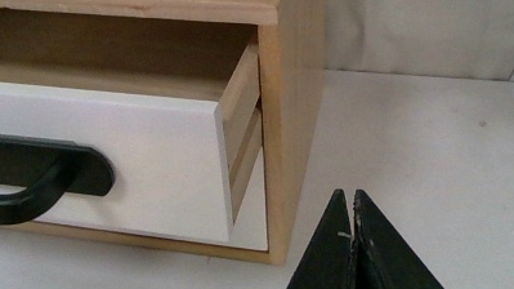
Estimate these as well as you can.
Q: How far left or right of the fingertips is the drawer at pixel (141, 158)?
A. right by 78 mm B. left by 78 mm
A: B. left by 78 mm
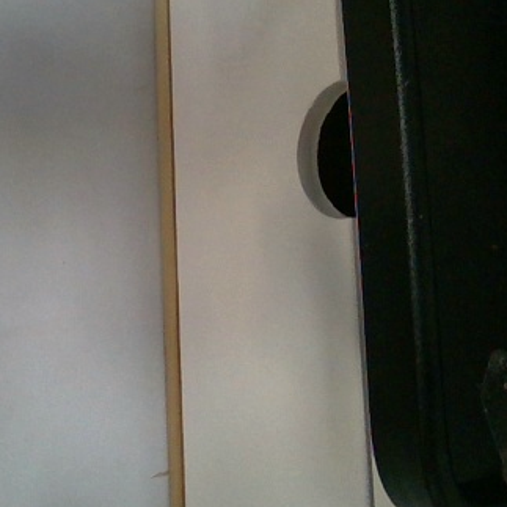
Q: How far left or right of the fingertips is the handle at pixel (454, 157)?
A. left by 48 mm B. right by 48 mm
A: B. right by 48 mm
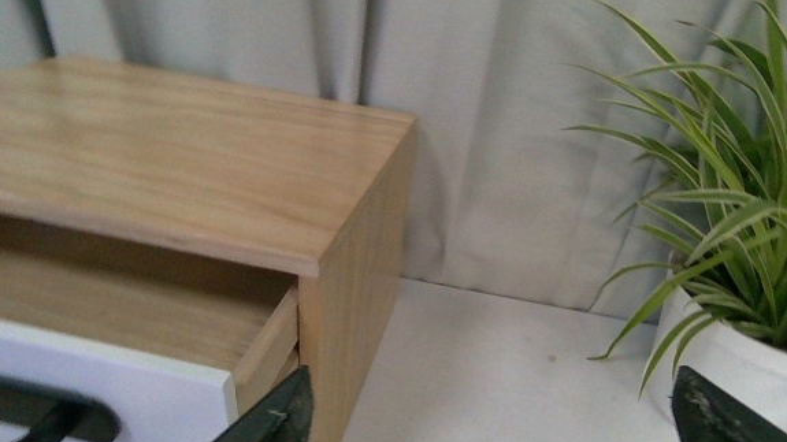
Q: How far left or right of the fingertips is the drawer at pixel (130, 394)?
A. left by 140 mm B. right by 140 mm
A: A. left by 140 mm
